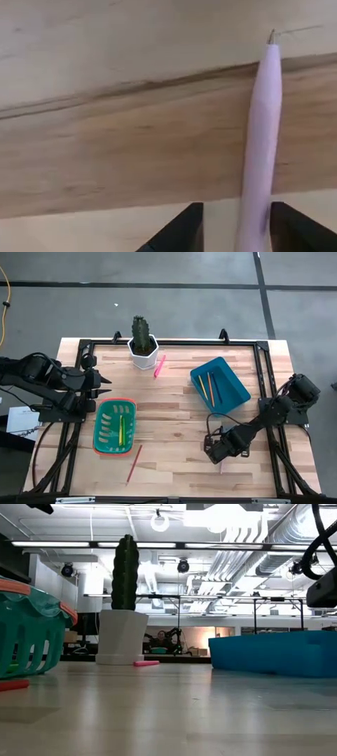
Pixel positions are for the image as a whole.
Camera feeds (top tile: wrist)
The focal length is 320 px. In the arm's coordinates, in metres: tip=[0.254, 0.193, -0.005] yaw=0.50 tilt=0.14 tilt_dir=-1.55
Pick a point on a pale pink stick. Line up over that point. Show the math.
Pale pink stick: pixel (256, 169)
Where the gripper would land: (241, 210)
Gap right in the image ≈ 0.004 m
Gap up in the image ≈ 0.016 m
Image right, in the arm's axes = (cos(yaw), sin(yaw)) = (cos(0.50), sin(0.50)) = (0.878, 0.479)
Image up, in the arm's axes = (-sin(yaw), cos(yaw)) = (-0.479, 0.878)
Move = gap right × image right + gap up × image up = 0.004 × (0.878, 0.479) + 0.016 × (-0.479, 0.878) = (-0.004, 0.016) m
Target = tip + move = (0.254, 0.193) + (-0.004, 0.016) = (0.250, 0.209) m
Length of the move = √((-0.004)² + 0.016²) = 0.016 m
Lined up already (within 0.02 m)? 0.016 < 0.02, so yes
